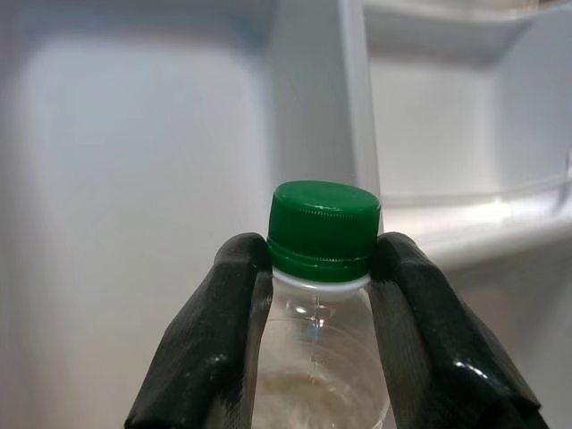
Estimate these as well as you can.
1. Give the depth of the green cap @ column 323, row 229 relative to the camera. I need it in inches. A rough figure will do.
About 3 in.
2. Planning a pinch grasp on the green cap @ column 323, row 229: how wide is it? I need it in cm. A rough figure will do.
About 3 cm.
